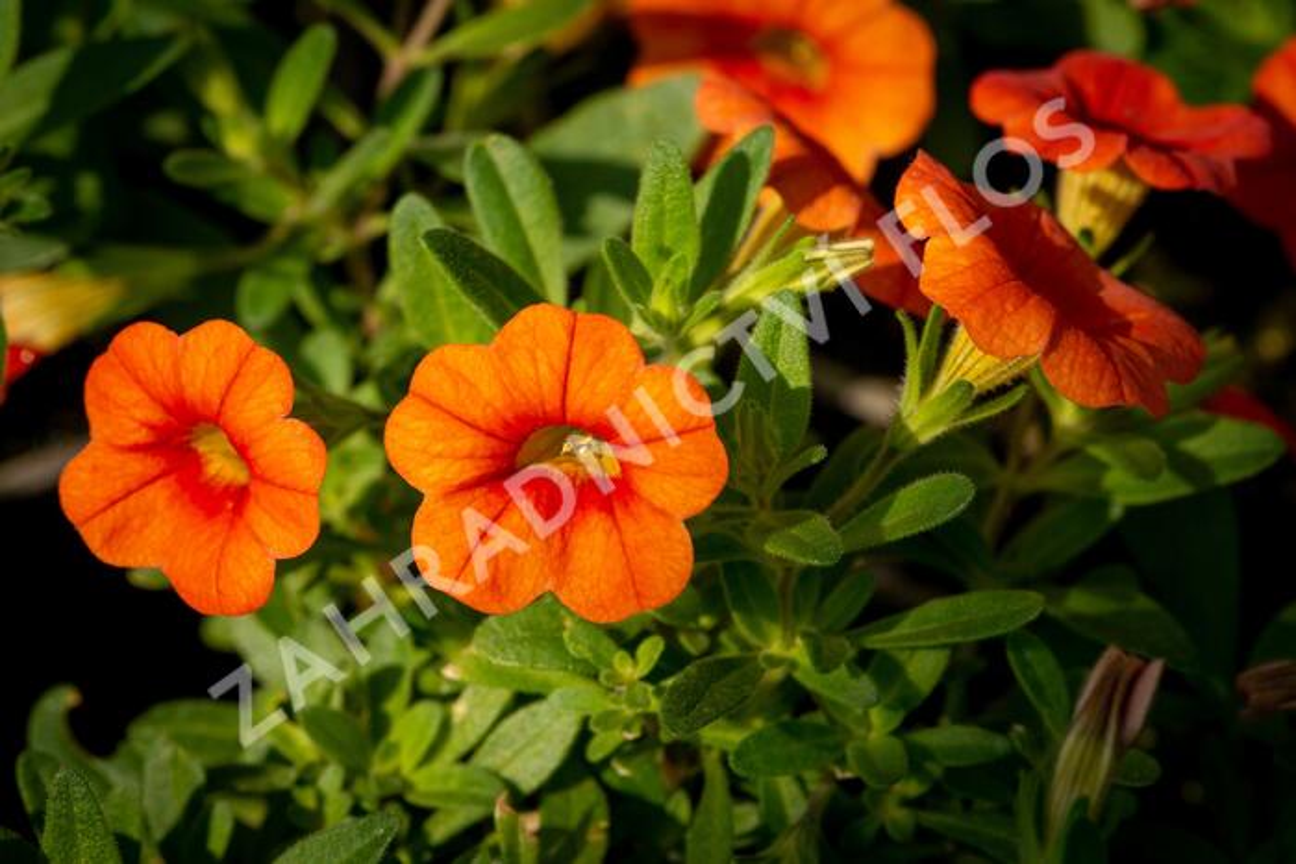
Q: Which sits further from the lens, the green leaf at column 1185, row 461 or the red flower in background at column 1041, row 296?
A: The green leaf.
Q: what depth is the orange flower at column 558, row 465 at
Roughly is fine. Don't use digits.
A: Nineteen centimetres.
Q: How long does the narrow flower tube at column 1100, row 733 measure from end to end? Roughly is fine. Don't use digits.
A: Two centimetres.
Q: How far is the green leaf at column 1185, row 461 away from the red flower in background at column 1041, row 296? Roughly is fine. Don't use digits.
A: Five centimetres.
Q: what depth is the narrow flower tube at column 1100, row 733 at
Roughly is fine. Don't use digits.
A: Twenty centimetres.
Q: longest dimension the red flower in background at column 1041, row 296
Roughly is fine. Don't use digits.
A: Three centimetres.
